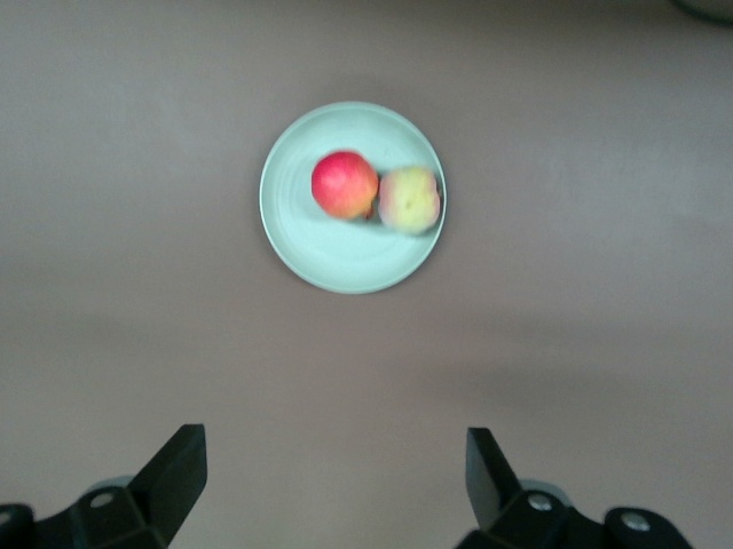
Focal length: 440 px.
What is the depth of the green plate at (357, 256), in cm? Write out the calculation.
Real size ≈ 23.2 cm
Opposite edges: (353, 102), (353, 293)
Size in the image = 293 − 102 = 191 px
Distance = focal length × real size ÷ size in the image = 440 × 23.2 ÷ 191 = 53.4 cm
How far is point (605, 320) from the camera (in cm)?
58.7
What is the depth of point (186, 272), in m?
0.573
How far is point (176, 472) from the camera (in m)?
0.127
